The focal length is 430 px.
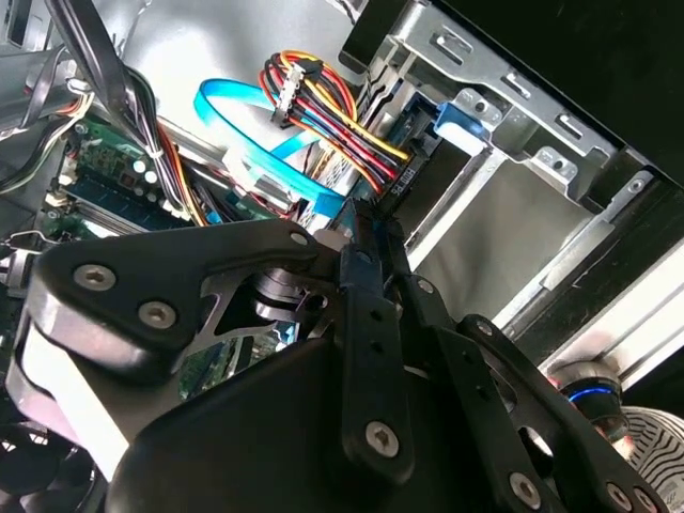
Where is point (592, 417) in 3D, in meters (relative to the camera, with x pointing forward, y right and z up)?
(0.374, 0.225, -0.145)

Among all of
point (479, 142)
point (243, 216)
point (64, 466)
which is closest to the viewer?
point (479, 142)

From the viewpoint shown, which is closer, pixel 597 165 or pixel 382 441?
pixel 382 441

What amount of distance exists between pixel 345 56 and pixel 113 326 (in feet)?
0.304

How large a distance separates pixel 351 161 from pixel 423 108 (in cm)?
3.1

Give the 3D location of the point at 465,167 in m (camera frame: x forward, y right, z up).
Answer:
(0.151, 0.045, 0.031)

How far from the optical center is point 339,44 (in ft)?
0.885

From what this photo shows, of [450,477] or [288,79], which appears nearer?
[450,477]

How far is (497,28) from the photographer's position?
11.1 centimetres

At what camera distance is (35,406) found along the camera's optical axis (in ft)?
0.243

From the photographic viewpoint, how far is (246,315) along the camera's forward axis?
10.5cm

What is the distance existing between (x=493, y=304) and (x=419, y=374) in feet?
0.440

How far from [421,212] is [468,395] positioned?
9.0 cm

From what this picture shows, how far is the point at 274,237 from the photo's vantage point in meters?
0.106

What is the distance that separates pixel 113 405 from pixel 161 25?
0.272 metres

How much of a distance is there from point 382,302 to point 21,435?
358 mm

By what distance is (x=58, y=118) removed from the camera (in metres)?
0.266

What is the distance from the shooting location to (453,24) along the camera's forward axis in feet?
0.375

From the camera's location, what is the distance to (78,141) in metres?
0.279

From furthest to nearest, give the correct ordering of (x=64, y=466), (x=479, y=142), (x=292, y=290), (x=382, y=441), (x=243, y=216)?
(x=64, y=466) → (x=243, y=216) → (x=479, y=142) → (x=292, y=290) → (x=382, y=441)

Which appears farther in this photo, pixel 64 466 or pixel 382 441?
pixel 64 466

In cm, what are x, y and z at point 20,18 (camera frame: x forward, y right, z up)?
(24.6, -18.7, 13.8)

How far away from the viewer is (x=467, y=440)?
73mm
